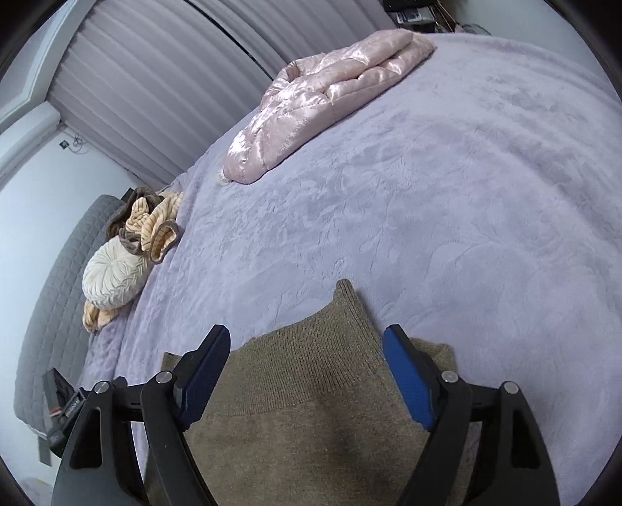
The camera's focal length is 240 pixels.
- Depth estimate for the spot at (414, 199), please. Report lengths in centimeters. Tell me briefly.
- Close to 19.0 centimeters.
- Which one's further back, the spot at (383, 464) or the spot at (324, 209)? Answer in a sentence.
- The spot at (324, 209) sits farther back.
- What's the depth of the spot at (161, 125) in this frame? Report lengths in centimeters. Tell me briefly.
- Around 128.3 centimeters.
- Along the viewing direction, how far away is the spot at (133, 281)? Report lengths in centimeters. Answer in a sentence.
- The camera is 64.4 centimeters from the spot at (133, 281).
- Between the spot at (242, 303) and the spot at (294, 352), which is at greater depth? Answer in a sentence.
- I'd go with the spot at (242, 303).
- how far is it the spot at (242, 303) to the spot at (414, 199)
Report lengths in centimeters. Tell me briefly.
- About 21.8 centimeters, straight-line.
